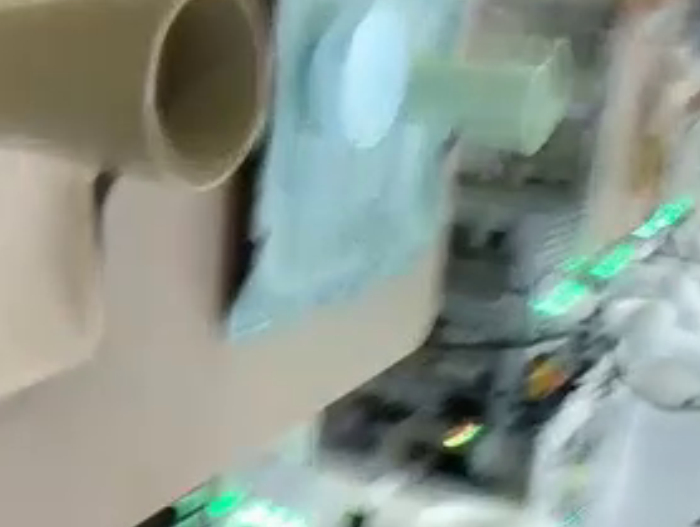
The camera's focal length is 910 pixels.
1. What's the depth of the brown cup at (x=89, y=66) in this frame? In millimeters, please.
Depth: 339 millimeters.
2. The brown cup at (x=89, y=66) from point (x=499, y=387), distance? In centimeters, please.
Roughly 248.4 centimeters.
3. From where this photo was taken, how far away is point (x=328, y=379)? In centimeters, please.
Depth: 93.3 centimeters.
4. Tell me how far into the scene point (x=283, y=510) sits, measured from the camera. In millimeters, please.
1054 millimeters, roughly.
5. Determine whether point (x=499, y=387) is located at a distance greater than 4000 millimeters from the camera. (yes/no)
no
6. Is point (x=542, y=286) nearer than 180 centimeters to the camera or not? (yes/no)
no
